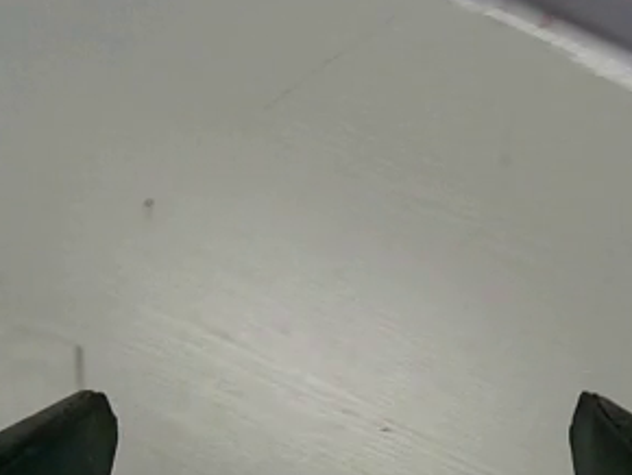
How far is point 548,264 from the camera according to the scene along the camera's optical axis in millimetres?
408

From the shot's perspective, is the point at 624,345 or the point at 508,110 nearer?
the point at 624,345

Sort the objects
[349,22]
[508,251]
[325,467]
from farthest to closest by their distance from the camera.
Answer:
[349,22], [508,251], [325,467]

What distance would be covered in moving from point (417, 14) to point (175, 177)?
0.491ft

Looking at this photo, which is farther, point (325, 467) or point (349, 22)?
point (349, 22)

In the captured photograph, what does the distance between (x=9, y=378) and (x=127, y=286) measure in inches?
2.56

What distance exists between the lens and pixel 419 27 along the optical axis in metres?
0.44

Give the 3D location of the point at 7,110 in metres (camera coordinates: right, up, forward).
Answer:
(-0.146, 0.060, 0.422)

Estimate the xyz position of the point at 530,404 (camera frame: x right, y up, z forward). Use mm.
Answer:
(100, -78, 387)

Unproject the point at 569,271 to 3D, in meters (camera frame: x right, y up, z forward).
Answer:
(0.123, -0.016, 0.407)

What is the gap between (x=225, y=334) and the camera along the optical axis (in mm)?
392

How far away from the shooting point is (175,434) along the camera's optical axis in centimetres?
37.8

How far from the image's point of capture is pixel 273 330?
0.39 metres

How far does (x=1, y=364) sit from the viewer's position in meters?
0.39

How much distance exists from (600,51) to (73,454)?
390 millimetres

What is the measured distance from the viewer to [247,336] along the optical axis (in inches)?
15.42

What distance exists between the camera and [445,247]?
40.8 cm

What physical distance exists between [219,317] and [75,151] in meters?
0.11

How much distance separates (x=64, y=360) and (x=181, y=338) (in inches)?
2.07

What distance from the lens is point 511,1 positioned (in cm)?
45.4

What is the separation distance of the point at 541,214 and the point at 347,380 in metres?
0.13

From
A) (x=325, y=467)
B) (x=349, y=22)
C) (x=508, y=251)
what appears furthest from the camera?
(x=349, y=22)

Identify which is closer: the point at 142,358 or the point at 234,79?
the point at 142,358
